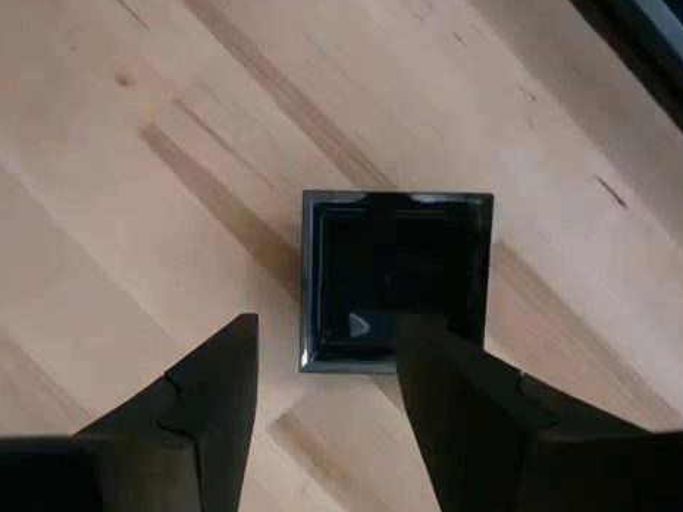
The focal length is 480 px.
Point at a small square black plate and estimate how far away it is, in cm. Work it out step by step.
Pixel: (394, 244)
Edges: (303, 280), (486, 284)
Size in pixels = √((486 - 303)² + (284 - 280)²) = 183 px
Physical size ≈ 6.2 cm
Distance = focal length · physical size / size in pixels = 480 · 6.2 / 183 = 16.3 cm
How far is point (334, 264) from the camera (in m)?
0.16
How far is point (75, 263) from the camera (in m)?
0.18
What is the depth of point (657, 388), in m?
0.18
